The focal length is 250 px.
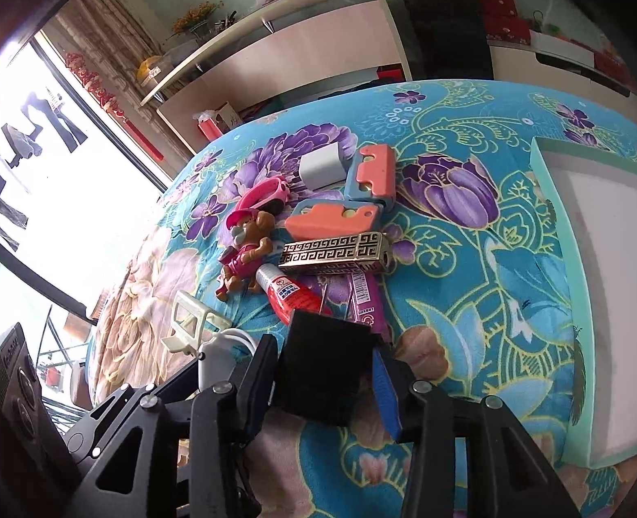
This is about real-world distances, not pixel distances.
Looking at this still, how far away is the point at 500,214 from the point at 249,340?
0.197m

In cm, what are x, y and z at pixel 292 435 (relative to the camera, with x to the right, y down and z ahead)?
(-1.6, 10.5, 12.2)

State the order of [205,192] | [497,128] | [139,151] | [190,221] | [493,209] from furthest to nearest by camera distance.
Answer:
[139,151] > [205,192] > [190,221] > [497,128] > [493,209]

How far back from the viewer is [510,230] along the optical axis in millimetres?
136

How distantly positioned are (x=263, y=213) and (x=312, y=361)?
133mm

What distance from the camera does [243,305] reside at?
0.627 feet

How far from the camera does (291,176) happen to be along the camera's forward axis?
27.5 cm

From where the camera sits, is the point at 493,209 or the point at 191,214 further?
the point at 191,214

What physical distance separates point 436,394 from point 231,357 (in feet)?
0.440

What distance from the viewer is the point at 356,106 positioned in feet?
1.010

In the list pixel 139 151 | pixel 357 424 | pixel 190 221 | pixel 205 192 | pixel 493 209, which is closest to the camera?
pixel 357 424

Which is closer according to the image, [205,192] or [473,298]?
[473,298]

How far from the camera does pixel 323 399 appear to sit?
0.107 metres

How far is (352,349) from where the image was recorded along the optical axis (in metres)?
0.112

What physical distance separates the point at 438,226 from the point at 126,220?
6.564 ft

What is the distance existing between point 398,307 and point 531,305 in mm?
86

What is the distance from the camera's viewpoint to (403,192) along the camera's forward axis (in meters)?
0.195

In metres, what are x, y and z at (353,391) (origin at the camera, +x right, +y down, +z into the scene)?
(0.017, 0.063, 0.107)

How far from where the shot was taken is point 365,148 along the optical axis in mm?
215

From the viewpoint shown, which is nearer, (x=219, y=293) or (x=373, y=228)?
(x=373, y=228)

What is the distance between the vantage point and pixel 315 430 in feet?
0.392

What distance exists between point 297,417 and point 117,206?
1.957m

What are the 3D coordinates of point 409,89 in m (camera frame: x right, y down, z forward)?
(0.130, -0.248, 0.282)
